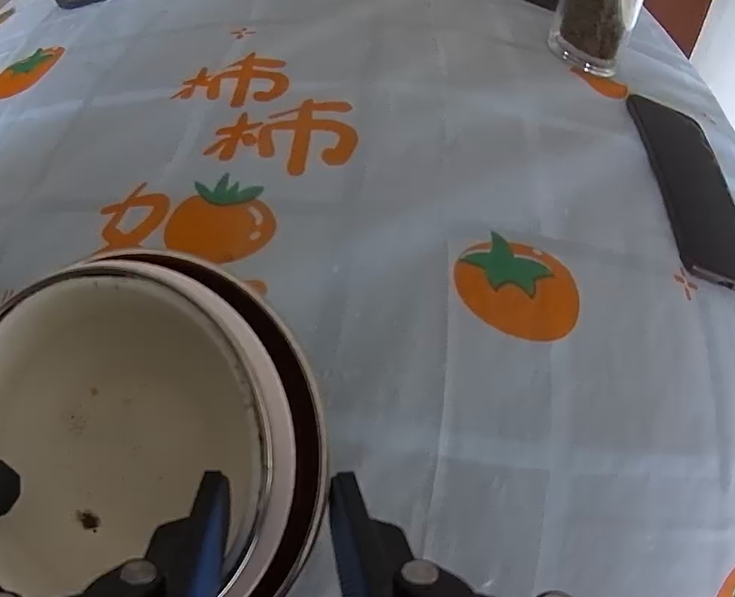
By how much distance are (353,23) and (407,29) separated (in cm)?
4.2

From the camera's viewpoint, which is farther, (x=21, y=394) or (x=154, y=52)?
(x=154, y=52)

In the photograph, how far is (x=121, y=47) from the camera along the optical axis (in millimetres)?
325

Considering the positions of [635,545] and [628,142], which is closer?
[635,545]

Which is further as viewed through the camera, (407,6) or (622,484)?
(407,6)

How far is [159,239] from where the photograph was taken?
0.22 meters

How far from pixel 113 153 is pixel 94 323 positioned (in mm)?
177

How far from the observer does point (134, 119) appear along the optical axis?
268 mm

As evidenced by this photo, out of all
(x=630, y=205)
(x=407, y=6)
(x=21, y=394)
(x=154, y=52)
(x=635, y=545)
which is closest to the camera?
(x=21, y=394)

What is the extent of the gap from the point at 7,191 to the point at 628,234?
394 mm

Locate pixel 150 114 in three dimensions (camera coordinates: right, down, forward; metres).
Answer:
(-0.138, -0.131, 0.270)

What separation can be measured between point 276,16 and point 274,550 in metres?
0.39

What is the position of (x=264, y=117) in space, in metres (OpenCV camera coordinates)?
(-0.058, -0.113, 0.262)

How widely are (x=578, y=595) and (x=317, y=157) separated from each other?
0.805 feet

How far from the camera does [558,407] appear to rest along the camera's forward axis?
0.600ft

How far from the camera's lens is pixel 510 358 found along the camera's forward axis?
192 mm

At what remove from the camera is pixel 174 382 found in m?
0.13

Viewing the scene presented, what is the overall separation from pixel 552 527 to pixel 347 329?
0.12 meters

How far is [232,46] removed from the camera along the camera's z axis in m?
0.31

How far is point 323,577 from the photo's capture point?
0.478ft

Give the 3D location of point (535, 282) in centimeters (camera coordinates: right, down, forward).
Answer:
(8.1, -1.0, 21.2)

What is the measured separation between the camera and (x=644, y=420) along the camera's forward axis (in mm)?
182

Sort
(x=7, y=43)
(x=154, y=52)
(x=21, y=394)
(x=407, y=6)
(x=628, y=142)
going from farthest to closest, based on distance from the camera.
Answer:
(x=7, y=43) → (x=407, y=6) → (x=154, y=52) → (x=628, y=142) → (x=21, y=394)
